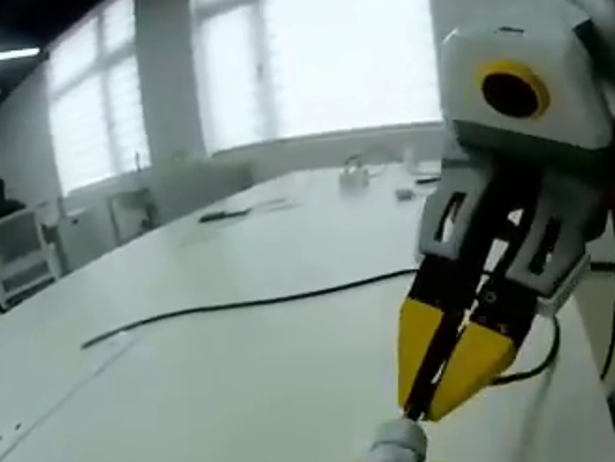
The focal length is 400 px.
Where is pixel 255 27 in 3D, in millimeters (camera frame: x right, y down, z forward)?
(-438, -1476, 2598)

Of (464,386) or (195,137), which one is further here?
(195,137)

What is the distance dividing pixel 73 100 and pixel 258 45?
244.1cm

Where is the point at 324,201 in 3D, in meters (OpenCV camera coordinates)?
(0.050, -0.092, 1.216)

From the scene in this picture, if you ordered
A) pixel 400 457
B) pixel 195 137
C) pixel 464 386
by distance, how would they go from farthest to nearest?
pixel 195 137
pixel 464 386
pixel 400 457

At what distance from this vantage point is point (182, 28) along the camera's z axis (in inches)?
111.84

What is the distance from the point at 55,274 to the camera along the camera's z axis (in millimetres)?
2635

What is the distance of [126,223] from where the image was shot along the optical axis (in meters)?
3.19

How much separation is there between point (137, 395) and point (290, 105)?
8.250ft

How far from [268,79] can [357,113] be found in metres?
0.72

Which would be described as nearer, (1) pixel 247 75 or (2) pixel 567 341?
(2) pixel 567 341

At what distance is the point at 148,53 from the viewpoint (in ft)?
10.00

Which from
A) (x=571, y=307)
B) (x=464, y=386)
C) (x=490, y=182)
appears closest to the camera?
(x=464, y=386)

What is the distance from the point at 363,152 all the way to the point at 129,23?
2.56m

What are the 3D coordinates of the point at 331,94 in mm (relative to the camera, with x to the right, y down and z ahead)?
(131, -907, 2523)

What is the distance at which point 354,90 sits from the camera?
2447 millimetres

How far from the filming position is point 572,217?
0.461 ft

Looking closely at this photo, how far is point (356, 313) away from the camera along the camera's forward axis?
481 millimetres

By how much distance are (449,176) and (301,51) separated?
2.62 meters

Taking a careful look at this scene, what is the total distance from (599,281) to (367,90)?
1873 millimetres

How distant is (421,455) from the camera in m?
0.11

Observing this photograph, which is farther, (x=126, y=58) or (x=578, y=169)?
(x=126, y=58)

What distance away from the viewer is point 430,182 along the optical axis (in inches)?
50.64
